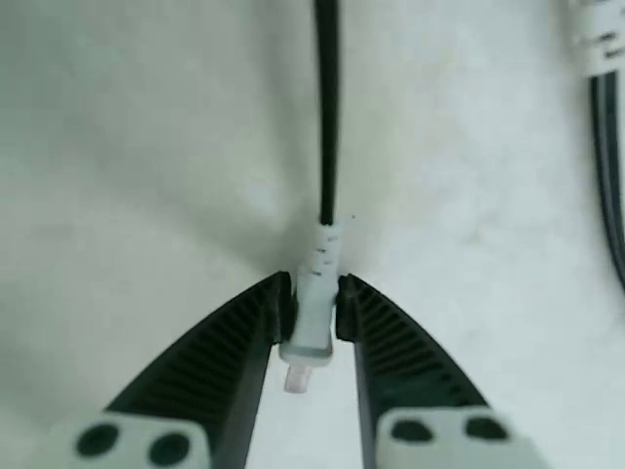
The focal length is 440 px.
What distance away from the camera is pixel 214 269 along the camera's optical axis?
12.5 centimetres

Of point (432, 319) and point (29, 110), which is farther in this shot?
point (432, 319)

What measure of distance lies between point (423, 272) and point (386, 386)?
1.65 inches

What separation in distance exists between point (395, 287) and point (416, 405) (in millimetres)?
46

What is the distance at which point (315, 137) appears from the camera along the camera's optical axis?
0.334ft

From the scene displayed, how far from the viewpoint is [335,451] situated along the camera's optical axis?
0.564ft

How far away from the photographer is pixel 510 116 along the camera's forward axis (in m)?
0.097

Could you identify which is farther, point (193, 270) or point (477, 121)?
point (193, 270)

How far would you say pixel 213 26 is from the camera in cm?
9.0

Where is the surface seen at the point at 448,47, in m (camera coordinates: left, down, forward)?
(-0.026, -0.038, 0.090)

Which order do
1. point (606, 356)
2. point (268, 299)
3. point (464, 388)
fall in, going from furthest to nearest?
point (606, 356), point (268, 299), point (464, 388)

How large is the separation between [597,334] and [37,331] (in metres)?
0.174

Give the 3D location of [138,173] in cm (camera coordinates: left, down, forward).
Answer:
(4.5, -1.5, 10.9)

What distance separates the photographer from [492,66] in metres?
0.092

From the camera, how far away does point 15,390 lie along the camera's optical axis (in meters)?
0.161

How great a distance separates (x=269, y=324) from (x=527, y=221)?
7.1 centimetres

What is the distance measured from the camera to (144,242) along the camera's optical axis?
0.396 feet

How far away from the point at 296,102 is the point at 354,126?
1.4 centimetres

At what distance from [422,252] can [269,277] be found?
0.138 ft

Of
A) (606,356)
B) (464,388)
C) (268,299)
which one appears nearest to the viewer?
(464,388)

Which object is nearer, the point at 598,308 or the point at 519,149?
the point at 519,149

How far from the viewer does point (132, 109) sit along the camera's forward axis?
0.101 metres

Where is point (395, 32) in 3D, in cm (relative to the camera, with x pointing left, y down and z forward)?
(-1.5, -4.1, 8.9)
